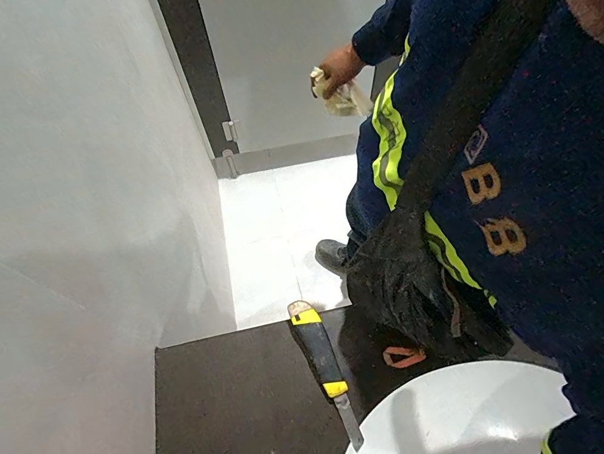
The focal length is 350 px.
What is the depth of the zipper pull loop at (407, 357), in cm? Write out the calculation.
Edges: (383, 357), (426, 357)
True size ≈ 6.3 cm
Apparent size = 426 - 383 = 43 px
Distance from the camera = focal length · true size / apparent size = 350 · 6.3 / 43 = 51.3 cm
